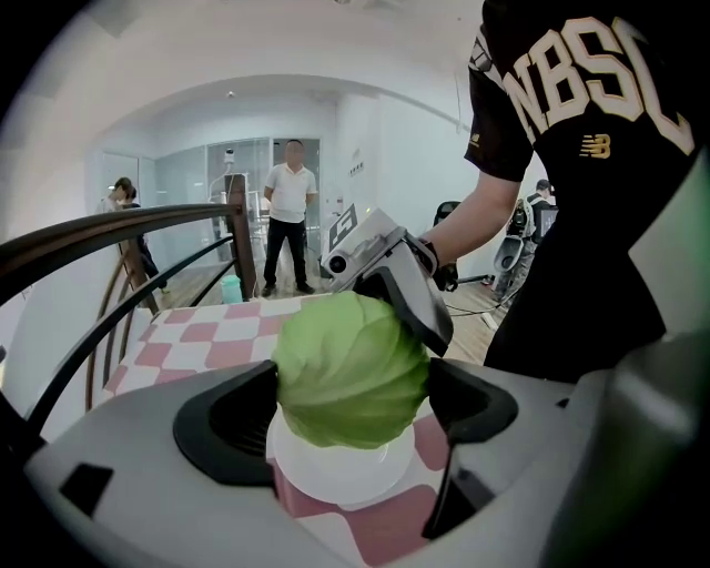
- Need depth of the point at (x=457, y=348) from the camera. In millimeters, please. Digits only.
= 1320
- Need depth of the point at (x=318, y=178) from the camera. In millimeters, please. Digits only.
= 3088
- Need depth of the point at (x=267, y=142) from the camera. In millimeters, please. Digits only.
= 2453
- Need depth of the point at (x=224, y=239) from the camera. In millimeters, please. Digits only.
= 986
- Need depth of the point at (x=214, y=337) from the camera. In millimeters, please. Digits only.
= 292
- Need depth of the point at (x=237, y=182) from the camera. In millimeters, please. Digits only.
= 1154
